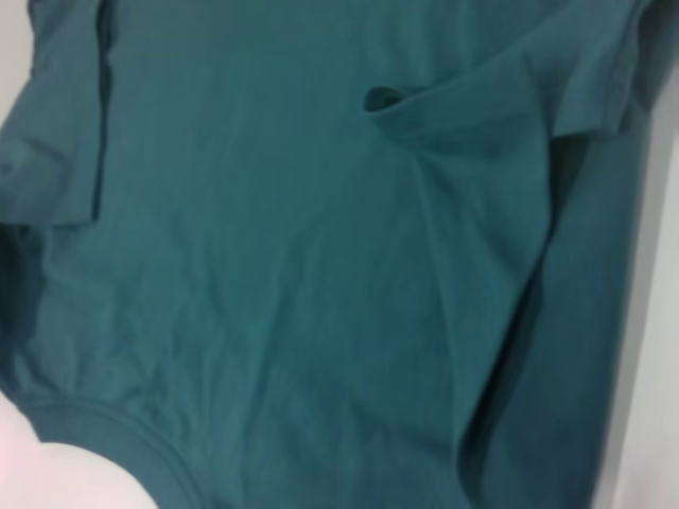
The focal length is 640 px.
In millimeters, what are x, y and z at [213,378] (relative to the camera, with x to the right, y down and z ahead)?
(-66, 60, 322)

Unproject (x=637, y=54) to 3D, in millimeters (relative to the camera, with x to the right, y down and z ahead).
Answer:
(100, -70, 224)

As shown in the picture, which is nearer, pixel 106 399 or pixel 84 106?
pixel 106 399

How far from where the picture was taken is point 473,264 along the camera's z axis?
0.244m

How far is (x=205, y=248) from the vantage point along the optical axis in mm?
349

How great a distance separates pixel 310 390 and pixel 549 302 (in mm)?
112

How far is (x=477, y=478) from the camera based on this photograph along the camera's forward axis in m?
0.233

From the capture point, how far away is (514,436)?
0.228 m

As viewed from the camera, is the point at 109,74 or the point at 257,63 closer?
the point at 257,63

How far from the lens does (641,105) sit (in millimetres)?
223

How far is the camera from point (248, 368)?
0.308 m

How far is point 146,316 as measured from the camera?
0.366 m

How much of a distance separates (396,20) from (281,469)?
21.0 centimetres

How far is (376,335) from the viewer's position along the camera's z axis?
26.9 cm

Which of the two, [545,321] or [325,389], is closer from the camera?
[545,321]

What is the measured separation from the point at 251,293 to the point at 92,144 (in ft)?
0.650

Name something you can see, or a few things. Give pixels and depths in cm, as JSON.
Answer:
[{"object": "shirt", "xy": [297, 265], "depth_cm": 30.4}]

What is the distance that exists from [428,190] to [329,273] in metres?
0.060
